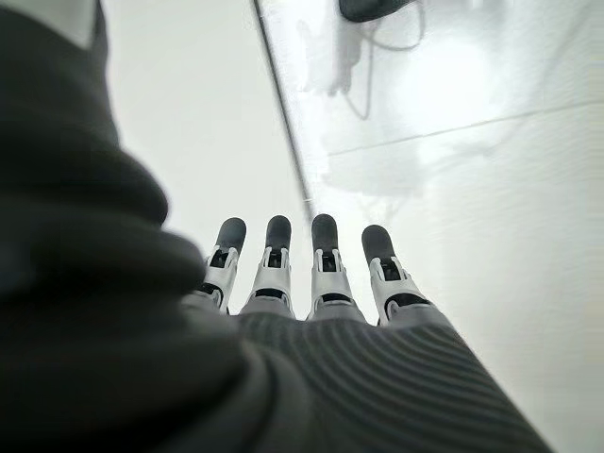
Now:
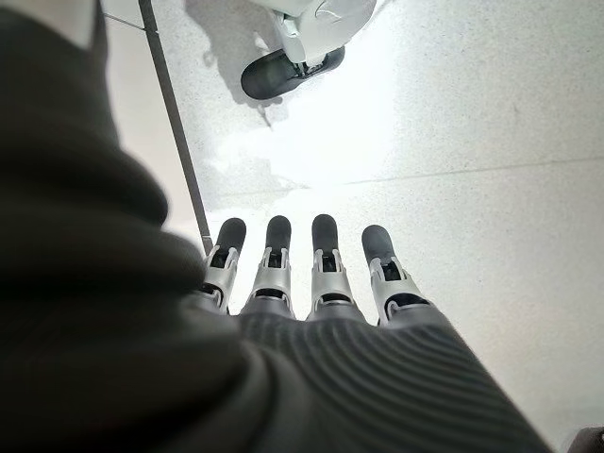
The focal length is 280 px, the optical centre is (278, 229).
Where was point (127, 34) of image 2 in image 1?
out of view
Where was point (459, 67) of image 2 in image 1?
out of view
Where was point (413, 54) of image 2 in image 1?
out of view
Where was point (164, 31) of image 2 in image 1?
out of view
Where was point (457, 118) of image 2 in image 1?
out of view
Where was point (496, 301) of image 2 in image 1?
out of view
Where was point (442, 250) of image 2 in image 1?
out of view
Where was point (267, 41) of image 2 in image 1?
out of view
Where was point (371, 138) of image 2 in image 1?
[515, 59]
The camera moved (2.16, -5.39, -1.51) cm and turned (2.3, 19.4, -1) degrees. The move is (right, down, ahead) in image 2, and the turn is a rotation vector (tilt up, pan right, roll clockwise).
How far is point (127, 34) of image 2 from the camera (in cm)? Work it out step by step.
In image 1: out of view, so can't triangulate
Depth ≈ 34.5 cm
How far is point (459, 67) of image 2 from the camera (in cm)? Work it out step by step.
In image 1: out of view, so can't triangulate
Depth ≈ 45.3 cm
